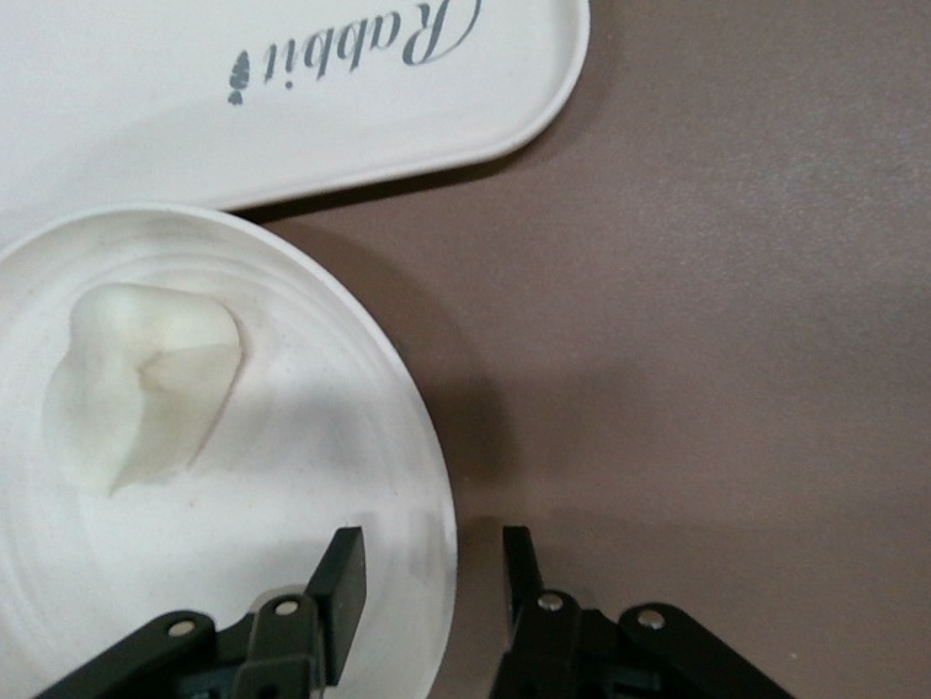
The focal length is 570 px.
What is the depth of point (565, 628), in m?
0.107
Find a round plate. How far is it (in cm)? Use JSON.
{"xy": [328, 439], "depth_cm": 18.3}
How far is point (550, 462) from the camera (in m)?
0.170
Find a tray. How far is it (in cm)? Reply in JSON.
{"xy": [176, 117], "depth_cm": 18.9}
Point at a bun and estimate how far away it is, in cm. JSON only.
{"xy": [137, 399], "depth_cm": 17.7}
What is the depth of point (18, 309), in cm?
19.6
